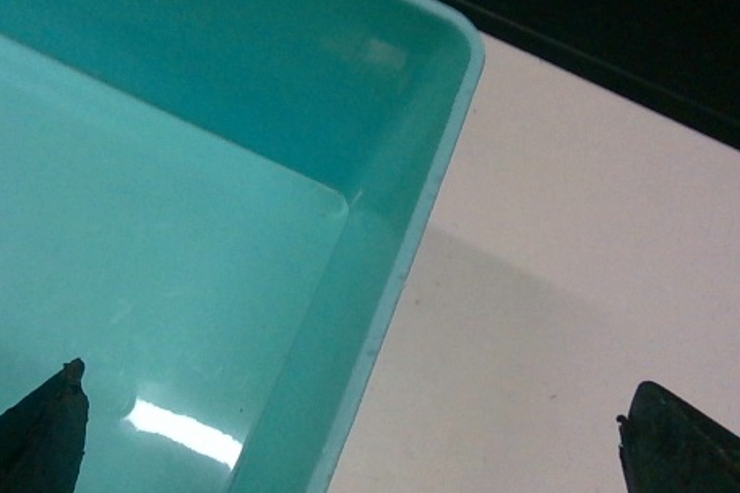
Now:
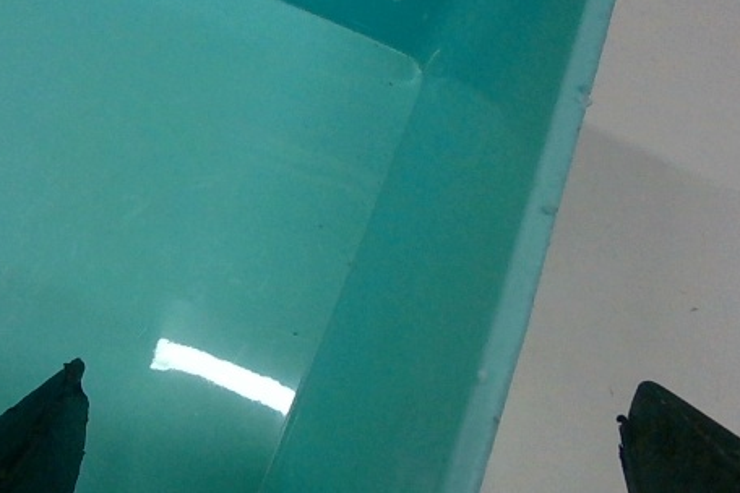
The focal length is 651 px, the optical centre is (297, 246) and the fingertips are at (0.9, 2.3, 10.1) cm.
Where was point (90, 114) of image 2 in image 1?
[90, 235]
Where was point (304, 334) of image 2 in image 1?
[248, 411]
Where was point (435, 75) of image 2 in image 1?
[358, 209]
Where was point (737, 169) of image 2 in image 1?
[591, 282]
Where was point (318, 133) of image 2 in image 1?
[267, 254]
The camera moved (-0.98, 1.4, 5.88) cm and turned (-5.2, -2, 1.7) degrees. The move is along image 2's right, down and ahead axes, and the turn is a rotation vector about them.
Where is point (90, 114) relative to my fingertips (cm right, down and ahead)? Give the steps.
Same point in image 1: (90, 235)
Lens distortion: small
Corrected for the turn = (90, 235) rotated by (5.2, 2, -1.7) degrees = (113, 182)
Shift in y = 182 - 114 = 68 px
Pixels from centre = 182 - 246 = -64 px
Depth = (focal length * move down - pixels from centre * move ahead) / shift = (651 * 1.4 - (-64) * 5.88) / 68 = (911.4 - (-376.32)) / 68 = 1287.72 / 68 = 18.9 cm
Right of the camera = (x - centre x) * depth / focal length = (90 - 297) * 18.9 / 651 = -6.0 cm
Down from the camera = (y - centre y) * depth / focal length = (114 - 246) * 18.9 / 651 = -3.8 cm
From the fingertips = (right, down, depth) - fingertips = (-6.0, -3.8, 18.9) - (0.9, 2.3, 10.1) = (-6.9, -6.1, 8.8) cm
Between the fingers? no
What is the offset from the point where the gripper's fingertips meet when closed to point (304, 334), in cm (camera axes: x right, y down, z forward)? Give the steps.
Same point in image 1: (248, 411)
Lens distortion: small
Corrected for the turn = (248, 411) rotated by (5.2, 2, -1.7) degrees = (275, 350)
Shift in x = 275 - 304 = -29 px
Pixels from centre = 275 - 297 = -22 px
Depth = (focal length * move right - pixels from centre * move ahead) / shift = (651 * (-0.98) - (-22) * 5.88) / (-29) = (-637.98 - (-129.36)) / (-29) = -508.62 / (-29) = 17.5 cm
Right of the camera = (x - centre x) * depth / focal length = (304 - 297) * 17.5 / 651 = 0.2 cm
Down from the camera = (y - centre y) * depth / focal length = (334 - 246) * 17.5 / 651 = 2.4 cm
From the fingertips = (right, down, depth) - fingertips = (0.2, 2.4, 17.5) - (0.9, 2.3, 10.1) = (-0.7, 0.1, 7.4) cm
Between the fingers? no
